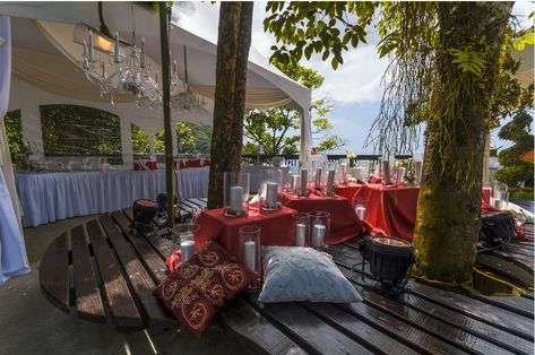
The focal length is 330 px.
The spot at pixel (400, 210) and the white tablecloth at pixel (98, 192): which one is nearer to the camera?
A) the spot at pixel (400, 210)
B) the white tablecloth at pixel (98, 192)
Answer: A
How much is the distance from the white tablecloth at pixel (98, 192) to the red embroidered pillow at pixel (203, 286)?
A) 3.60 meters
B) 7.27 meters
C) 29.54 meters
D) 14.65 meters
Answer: A
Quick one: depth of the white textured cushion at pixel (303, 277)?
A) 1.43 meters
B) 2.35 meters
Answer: A
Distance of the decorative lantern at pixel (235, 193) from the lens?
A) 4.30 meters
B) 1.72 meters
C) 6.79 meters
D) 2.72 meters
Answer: B
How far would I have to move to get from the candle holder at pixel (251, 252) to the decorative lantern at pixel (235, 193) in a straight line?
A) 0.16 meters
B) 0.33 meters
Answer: B
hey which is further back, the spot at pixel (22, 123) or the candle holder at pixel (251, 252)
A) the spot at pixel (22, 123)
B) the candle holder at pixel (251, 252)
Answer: A
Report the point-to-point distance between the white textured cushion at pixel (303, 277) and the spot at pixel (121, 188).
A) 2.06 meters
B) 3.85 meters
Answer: B
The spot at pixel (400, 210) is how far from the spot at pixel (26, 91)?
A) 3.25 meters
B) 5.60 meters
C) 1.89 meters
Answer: B
